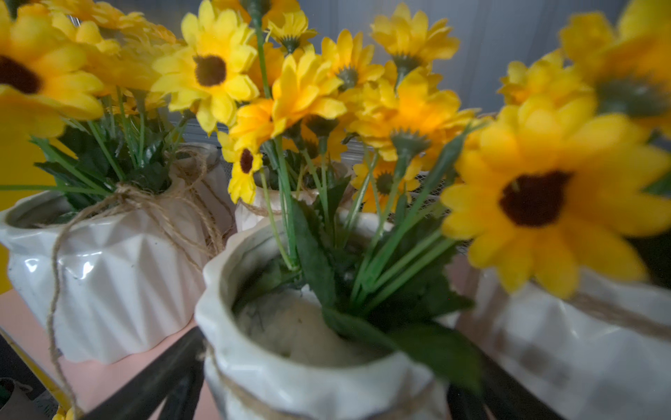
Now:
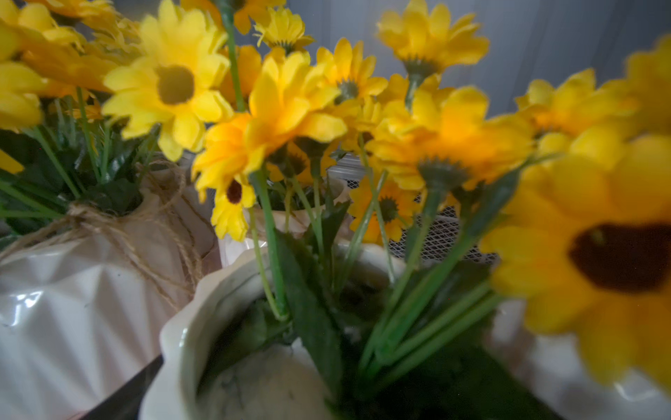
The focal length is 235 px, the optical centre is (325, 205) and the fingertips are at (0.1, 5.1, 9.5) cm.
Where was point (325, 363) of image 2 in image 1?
[324, 293]
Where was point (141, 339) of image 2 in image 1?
[174, 297]
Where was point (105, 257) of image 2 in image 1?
[145, 228]
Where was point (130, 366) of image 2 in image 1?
[166, 319]
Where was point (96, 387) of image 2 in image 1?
[141, 334]
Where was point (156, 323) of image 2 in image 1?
[186, 285]
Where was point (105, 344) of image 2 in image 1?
[147, 299]
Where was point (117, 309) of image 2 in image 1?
[155, 272]
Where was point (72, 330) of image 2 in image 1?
[122, 285]
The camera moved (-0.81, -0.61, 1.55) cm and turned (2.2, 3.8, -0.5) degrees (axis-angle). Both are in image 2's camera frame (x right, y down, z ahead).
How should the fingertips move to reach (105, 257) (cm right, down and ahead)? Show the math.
Match in image 1: (145, 228)
Lens distortion: small
Corrected for the turn = (145, 228) rotated by (-2.2, -3.8, 0.5) degrees = (118, 237)
Parallax in y = 237 - 257 = -20 px
Pixels from centre = 237 - 205 = 32 px
Depth = (focal length × move down - pixels from centre × move ahead) / parallax = (235 × (-0.61) - 32 × 1.55) / (-20) = (-143.35 - 49.6) / (-20) = -192.95 / (-20) = 9.6 cm
Right of the camera = (x - centre x) × depth / focal length = (105 - 325) × 9.6 / 235 = -9.0 cm
Down from the camera = (y - centre y) × depth / focal length = (257 - 205) × 9.6 / 235 = 2.1 cm
Offset = (right, down, depth) - fingertips = (-9.0, 2.1, 9.6) - (0.1, 5.1, 9.5) = (-9.1, -3.0, 0.1) cm
Between the fingers? no
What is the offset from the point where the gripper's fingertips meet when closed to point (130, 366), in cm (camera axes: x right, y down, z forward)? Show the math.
Match in image 1: (166, 319)
Lens distortion: small
Corrected for the turn = (166, 319) rotated by (-2.2, -3.8, 0.5) degrees = (137, 335)
Parallax in y = 335 - 366 = -31 px
Pixels from centre = 335 - 205 = 130 px
Depth = (focal length × move down - pixels from centre × move ahead) / parallax = (235 × (-0.61) - 130 × 1.55) / (-31) = (-143.35 - 201.5) / (-31) = -344.85 / (-31) = 11.1 cm
Right of the camera ≈ -9.2 cm
Down from the camera ≈ 7.1 cm
Offset = (right, down, depth) - fingertips = (-9.2, 7.1, 11.1) - (0.1, 5.1, 9.5) = (-9.3, 2.0, 1.6) cm
Between the fingers? no
